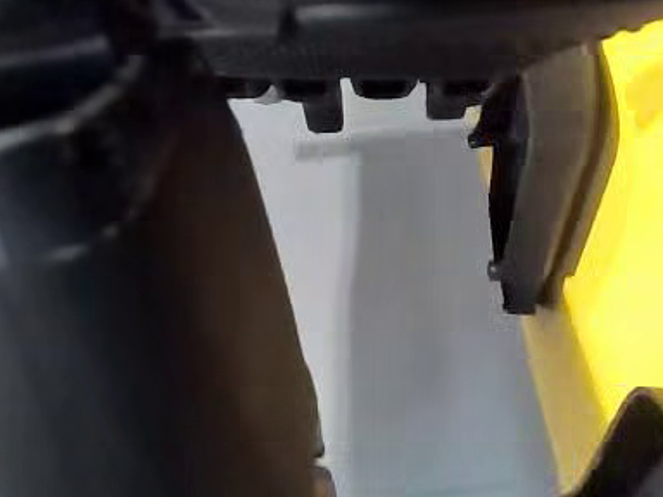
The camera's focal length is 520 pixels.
Pick the farther one: the spot at pixel x=171, y=85 or the spot at pixel x=646, y=218.
the spot at pixel x=646, y=218
nearer the camera? the spot at pixel x=546, y=56 or the spot at pixel x=45, y=132
the spot at pixel x=45, y=132
Quick one: depth of the spot at pixel x=208, y=12? Measure in cm.
roughly 5.4 cm
Depth of the spot at pixel x=586, y=216 from the viewer? Measure in cm.
roughly 31.2 cm
